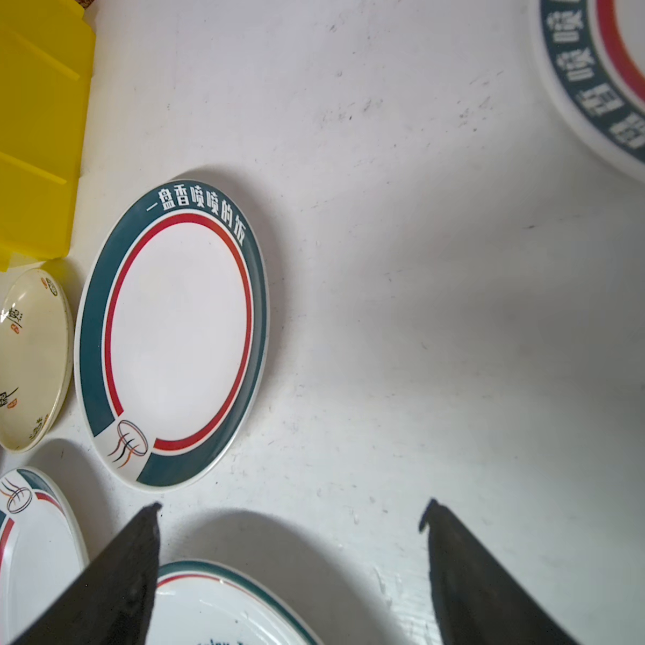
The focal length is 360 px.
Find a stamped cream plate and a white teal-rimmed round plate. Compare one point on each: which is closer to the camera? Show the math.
Stamped cream plate: at (33, 337), depth ≈ 34.8 cm
White teal-rimmed round plate: at (172, 330), depth ≈ 24.5 cm
Compare the depths: 24.5 < 34.8
Closer to the camera: white teal-rimmed round plate
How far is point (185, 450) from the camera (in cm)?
21.3
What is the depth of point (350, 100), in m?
0.190
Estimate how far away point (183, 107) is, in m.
0.269
